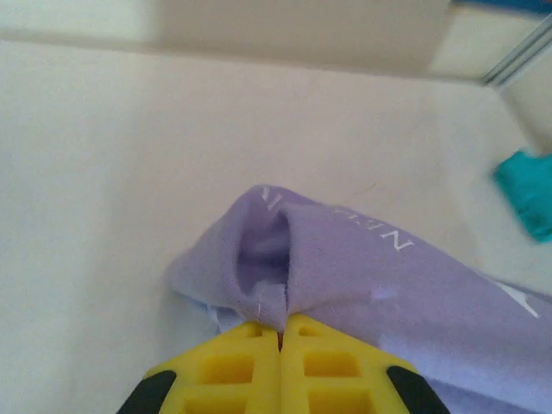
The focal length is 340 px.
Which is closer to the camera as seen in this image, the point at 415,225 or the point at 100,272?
the point at 100,272

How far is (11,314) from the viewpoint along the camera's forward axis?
27.5 cm

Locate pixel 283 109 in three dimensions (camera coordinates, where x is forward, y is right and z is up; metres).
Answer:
(0.479, 0.010, 0.138)

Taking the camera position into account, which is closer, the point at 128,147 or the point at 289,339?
the point at 289,339

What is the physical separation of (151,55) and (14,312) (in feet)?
1.106

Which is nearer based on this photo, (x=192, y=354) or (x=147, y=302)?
(x=192, y=354)

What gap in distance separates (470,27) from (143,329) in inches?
27.18

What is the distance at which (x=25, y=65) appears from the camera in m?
0.379

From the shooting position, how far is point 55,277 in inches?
11.68

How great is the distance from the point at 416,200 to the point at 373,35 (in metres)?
0.279

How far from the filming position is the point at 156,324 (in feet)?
1.004

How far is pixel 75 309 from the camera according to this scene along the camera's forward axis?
0.955ft

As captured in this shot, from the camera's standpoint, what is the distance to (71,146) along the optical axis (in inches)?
13.98

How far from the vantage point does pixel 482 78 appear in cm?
74.3

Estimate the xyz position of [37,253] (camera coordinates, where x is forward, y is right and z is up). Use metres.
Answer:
(0.300, -0.214, -0.042)

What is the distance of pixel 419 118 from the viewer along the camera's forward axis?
57.5 cm

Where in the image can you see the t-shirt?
(363, 267)

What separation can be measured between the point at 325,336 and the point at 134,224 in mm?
305
